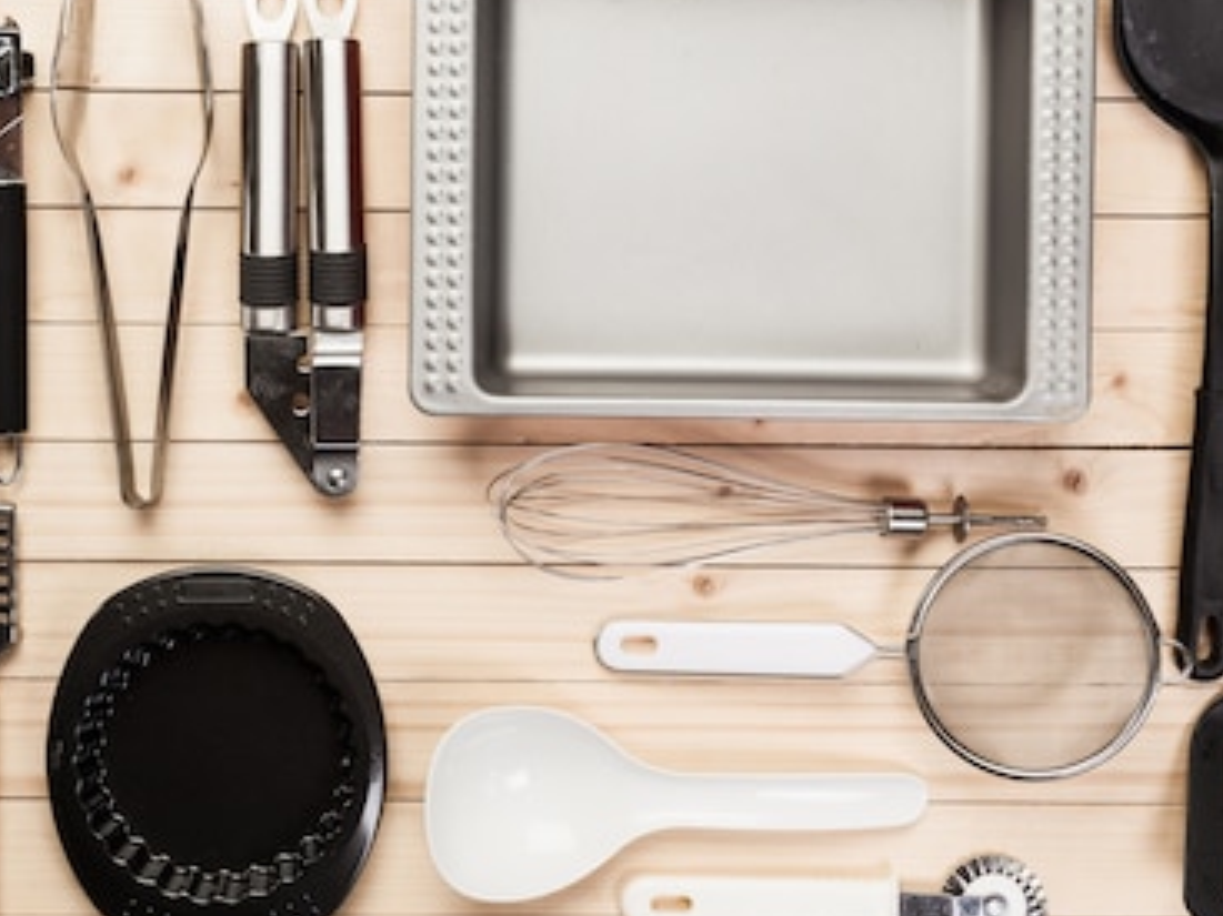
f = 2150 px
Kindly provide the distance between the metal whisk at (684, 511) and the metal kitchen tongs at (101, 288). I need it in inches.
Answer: 9.8 inches
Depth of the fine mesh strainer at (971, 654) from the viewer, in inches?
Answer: 33.9 inches
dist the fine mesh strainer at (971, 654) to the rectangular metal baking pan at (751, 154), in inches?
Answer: 8.6 inches
